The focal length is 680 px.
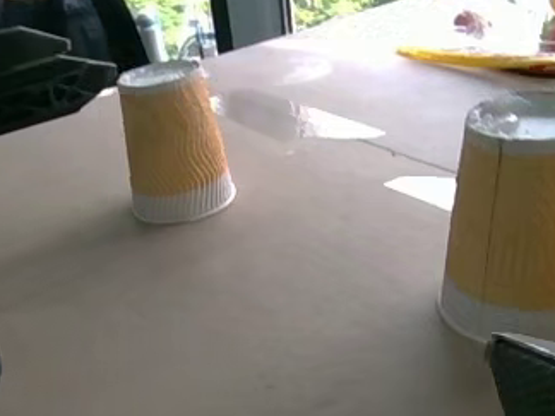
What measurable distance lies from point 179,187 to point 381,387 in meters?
0.20

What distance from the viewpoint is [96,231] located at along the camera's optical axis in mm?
431

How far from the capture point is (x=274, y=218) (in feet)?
1.37

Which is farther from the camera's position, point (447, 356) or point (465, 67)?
point (465, 67)

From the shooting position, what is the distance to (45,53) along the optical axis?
0.34m

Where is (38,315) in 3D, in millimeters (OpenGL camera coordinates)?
(-126, -57, -345)

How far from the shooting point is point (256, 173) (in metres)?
0.48

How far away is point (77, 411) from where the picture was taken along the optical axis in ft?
0.90

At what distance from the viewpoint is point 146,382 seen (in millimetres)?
288

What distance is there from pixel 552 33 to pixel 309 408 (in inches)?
18.29

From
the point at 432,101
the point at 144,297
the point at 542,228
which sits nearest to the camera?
the point at 542,228

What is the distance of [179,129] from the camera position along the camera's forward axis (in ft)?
1.35

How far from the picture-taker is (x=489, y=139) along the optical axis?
0.879 feet

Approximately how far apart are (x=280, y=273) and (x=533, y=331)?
12.8cm

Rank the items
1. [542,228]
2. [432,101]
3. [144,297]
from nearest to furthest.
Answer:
[542,228] < [144,297] < [432,101]

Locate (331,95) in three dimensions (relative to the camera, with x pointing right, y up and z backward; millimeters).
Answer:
(45, 96, -622)

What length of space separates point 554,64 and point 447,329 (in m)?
0.35

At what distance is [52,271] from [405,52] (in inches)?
17.39

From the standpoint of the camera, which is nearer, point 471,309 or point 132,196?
point 471,309

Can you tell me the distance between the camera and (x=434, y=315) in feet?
1.02

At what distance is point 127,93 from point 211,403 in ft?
0.69

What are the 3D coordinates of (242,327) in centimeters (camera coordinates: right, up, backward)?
(-1.7, -5.7, -31.9)

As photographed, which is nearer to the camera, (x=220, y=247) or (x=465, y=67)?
(x=220, y=247)
